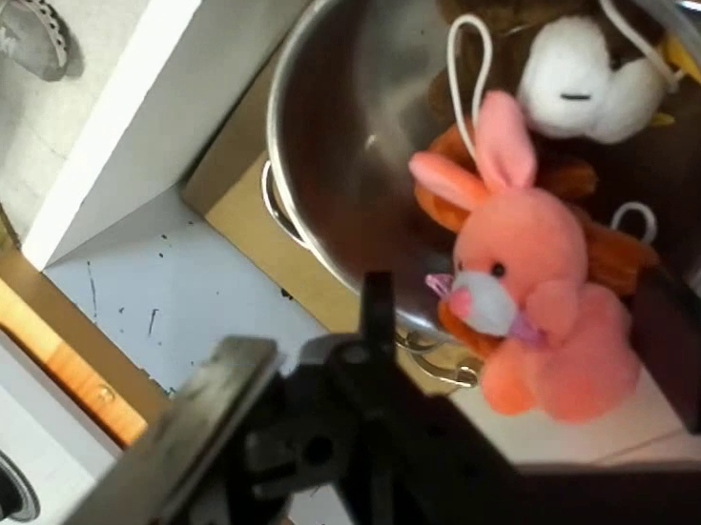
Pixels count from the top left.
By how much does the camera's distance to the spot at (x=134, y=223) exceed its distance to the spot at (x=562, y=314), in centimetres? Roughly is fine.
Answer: 14 cm
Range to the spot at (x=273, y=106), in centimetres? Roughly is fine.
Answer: 19 cm
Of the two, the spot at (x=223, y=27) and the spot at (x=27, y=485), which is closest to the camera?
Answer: the spot at (x=223, y=27)
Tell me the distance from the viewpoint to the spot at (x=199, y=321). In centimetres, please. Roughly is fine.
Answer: 29 cm
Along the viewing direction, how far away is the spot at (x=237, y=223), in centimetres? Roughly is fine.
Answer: 31 cm
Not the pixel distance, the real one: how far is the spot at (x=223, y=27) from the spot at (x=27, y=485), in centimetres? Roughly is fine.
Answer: 20 cm
